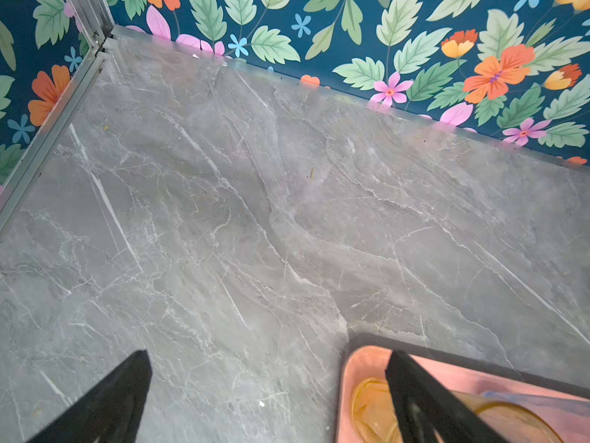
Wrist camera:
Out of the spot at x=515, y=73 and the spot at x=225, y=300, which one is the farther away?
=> spot at x=515, y=73
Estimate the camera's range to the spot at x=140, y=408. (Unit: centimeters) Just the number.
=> 8.2
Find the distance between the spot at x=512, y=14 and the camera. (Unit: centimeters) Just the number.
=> 32.9
